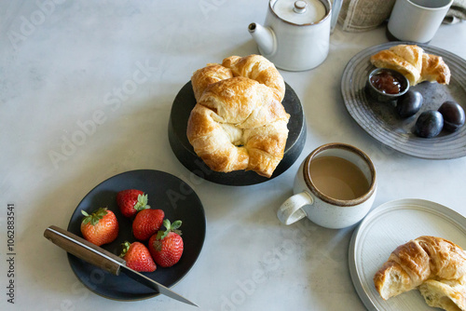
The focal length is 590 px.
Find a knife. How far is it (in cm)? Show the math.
Pixel: (103, 259)
Endpoints: (46, 229), (197, 305)
Size in pixels = √((197 - 46)² + (305 - 229)²) = 169 px
Physical size ≈ 18.6 cm
Distance = focal length × physical size / size in pixels = 590 × 18.6 / 169 = 64.9 cm
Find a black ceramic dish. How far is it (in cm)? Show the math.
Pixel: (157, 198)
Endpoints: (89, 289), (185, 182)
Size in pixels = √((185 - 89)² + (289 - 182)²) = 144 px
Physical size ≈ 17.2 cm
Distance = focal length × physical size / size in pixels = 590 × 17.2 / 144 = 70.5 cm
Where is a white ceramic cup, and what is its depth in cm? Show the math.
Pixel: (323, 202)
Endpoints: (282, 223), (372, 163)
Size in pixels = √((372 - 282)² + (223 - 163)²) = 108 px
Physical size ≈ 12.4 cm
Distance = focal length × physical size / size in pixels = 590 × 12.4 / 108 = 67.7 cm
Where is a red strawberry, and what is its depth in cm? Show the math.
Pixel: (167, 245)
Endpoints: (161, 265), (174, 222)
Size in pixels = √((174 - 161)² + (265 - 222)²) = 45 px
Physical size ≈ 5.2 cm
Distance = focal length × physical size / size in pixels = 590 × 5.2 / 45 = 68.2 cm
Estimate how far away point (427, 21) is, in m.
0.853
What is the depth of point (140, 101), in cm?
83.8
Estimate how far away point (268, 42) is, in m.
0.829
